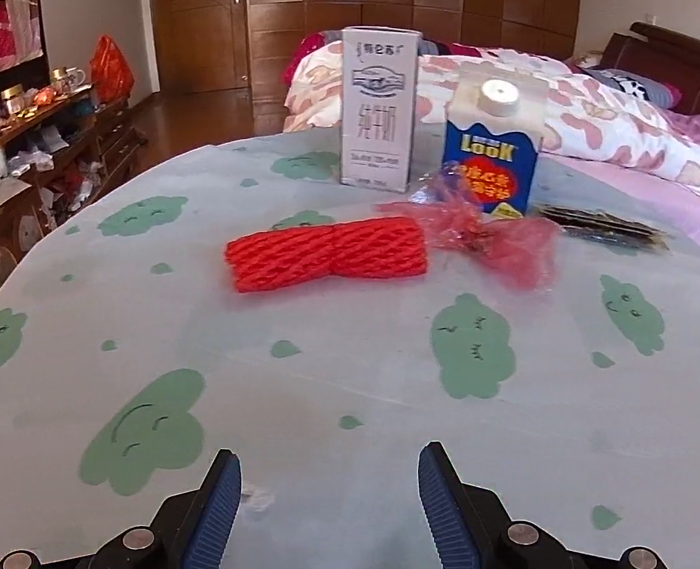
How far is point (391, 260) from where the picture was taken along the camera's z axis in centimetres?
22.8

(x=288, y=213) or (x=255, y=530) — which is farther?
(x=288, y=213)

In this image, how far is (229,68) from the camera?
3390 mm

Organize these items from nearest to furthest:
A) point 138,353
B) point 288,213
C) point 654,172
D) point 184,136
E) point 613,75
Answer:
point 138,353 < point 288,213 < point 654,172 < point 613,75 < point 184,136

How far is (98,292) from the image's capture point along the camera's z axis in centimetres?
21.6

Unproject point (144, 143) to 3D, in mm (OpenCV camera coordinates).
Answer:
(-1180, -869, 2228)

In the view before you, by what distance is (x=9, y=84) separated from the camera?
115.1 centimetres

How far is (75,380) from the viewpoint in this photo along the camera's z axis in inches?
6.54

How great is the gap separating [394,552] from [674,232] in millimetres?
371

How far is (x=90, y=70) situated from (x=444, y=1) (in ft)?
8.15

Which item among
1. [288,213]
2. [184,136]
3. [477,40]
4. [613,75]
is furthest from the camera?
[477,40]

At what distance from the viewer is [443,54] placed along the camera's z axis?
1.53 m

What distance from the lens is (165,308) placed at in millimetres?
210

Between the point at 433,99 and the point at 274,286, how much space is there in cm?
77.0

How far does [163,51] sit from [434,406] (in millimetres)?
4122

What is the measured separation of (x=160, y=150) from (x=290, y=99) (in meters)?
1.40

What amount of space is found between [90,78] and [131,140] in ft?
1.41

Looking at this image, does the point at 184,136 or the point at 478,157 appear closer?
the point at 478,157

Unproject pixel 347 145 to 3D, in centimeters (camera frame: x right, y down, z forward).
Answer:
(-0.1, -10.8, 32.1)

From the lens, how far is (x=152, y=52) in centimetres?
318.9

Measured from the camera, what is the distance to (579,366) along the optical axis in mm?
189

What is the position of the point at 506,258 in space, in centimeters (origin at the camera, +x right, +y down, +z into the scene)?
(8.7, -1.6, 22.9)

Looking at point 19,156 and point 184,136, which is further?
point 184,136
